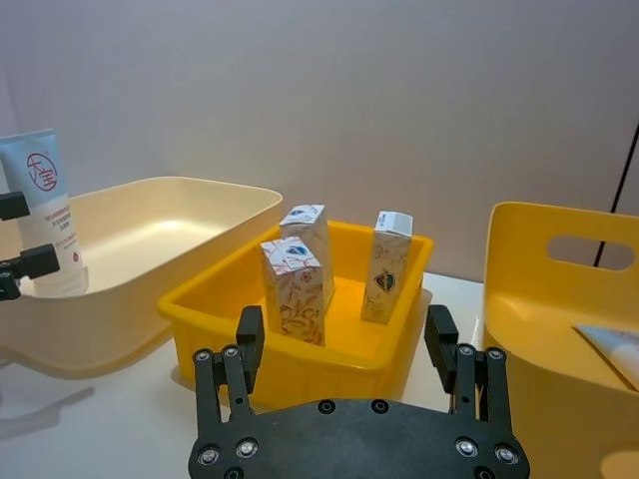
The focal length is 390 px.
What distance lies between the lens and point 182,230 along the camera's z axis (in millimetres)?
625

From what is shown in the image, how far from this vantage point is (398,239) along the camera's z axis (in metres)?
0.360

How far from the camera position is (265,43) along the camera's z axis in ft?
1.654

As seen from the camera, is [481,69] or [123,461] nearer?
[123,461]

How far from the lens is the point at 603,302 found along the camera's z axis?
411 mm

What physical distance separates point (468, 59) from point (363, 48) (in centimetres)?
12.0

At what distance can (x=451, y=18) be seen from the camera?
415 mm

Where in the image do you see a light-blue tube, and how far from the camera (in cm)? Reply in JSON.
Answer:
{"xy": [45, 200], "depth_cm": 38.5}

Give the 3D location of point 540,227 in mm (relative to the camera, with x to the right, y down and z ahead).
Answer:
(233, -13, 415)

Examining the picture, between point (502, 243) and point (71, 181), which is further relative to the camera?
point (71, 181)

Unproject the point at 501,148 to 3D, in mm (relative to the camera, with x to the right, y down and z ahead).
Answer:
(203, -103, 439)

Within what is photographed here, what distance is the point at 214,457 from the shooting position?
10.9cm

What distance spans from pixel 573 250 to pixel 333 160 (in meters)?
0.307

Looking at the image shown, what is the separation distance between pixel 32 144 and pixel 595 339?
57.3 centimetres

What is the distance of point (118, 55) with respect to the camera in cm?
60.5

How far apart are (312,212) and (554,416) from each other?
10.71 inches

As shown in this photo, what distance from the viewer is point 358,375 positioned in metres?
0.237
